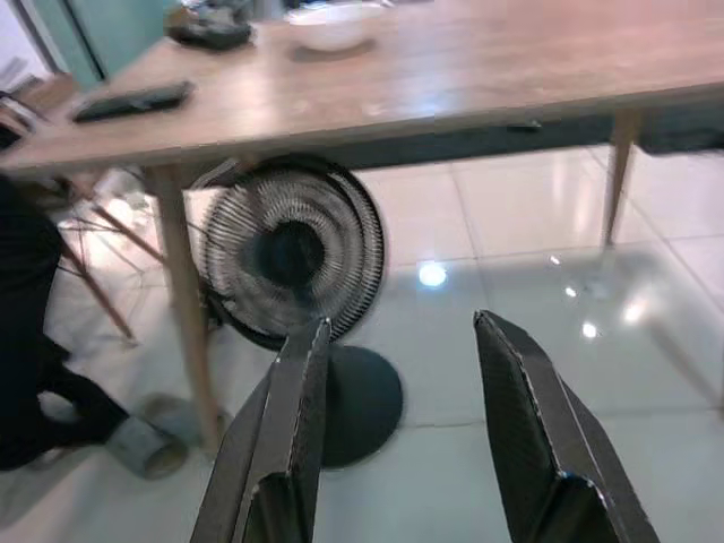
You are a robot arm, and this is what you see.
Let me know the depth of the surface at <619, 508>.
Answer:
Maybe 0.062 m.
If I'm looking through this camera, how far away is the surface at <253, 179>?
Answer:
About 0.727 m from the camera.
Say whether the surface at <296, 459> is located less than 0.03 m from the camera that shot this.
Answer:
No
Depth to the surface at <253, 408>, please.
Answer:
I'd estimate 0.079 m.
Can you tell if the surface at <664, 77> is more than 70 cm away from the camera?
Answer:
No
